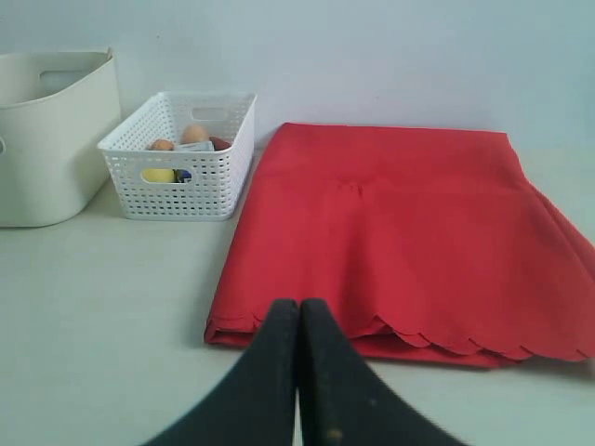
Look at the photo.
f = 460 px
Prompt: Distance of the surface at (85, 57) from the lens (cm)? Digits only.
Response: 64.5

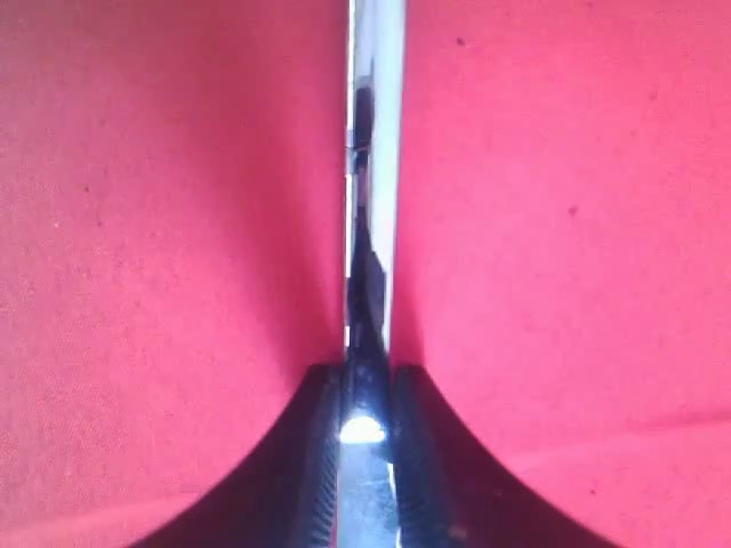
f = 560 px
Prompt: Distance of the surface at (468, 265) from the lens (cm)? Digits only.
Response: 11.4

